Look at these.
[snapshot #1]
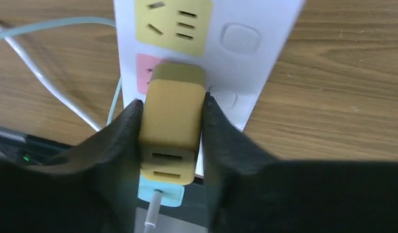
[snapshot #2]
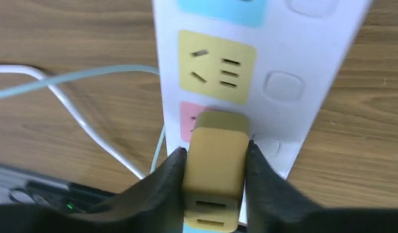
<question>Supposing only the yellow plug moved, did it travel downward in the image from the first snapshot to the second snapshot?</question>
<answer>Yes</answer>
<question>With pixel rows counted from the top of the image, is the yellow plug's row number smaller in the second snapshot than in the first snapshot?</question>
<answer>No</answer>
